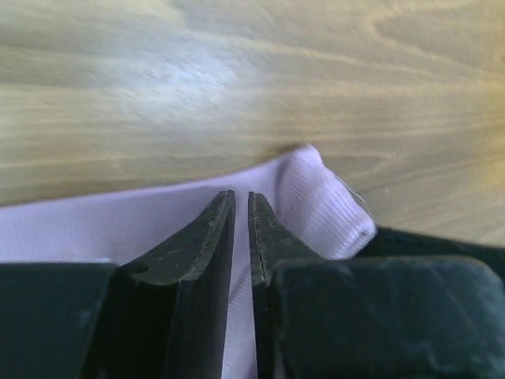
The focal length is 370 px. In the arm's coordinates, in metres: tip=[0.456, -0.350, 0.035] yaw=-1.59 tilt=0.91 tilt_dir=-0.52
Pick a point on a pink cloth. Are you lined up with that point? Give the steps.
Pink cloth: pixel (116, 226)
Where the gripper would land, going straight down: (226, 193)
Gap right in the picture ≈ -0.047 m
Gap up in the picture ≈ -0.007 m
Picture right, in the arm's axes = (cos(yaw), sin(yaw)) = (cos(-1.59), sin(-1.59)) = (-0.019, -1.000)
Picture up, in the arm's axes = (-sin(yaw), cos(yaw)) = (1.000, -0.019)
Move = gap right × picture right + gap up × picture up = -0.047 × (-0.019, -1.000) + (-0.007) × (1.000, -0.019) = (-0.006, 0.047) m
New position = tip + move = (0.456, -0.350) + (-0.006, 0.047) = (0.450, -0.303) m
Distance to move = √((-0.006)² + 0.047²) = 0.047 m
Lined up (within 0.02 m)? 0.047 ≥ 0.02, so no
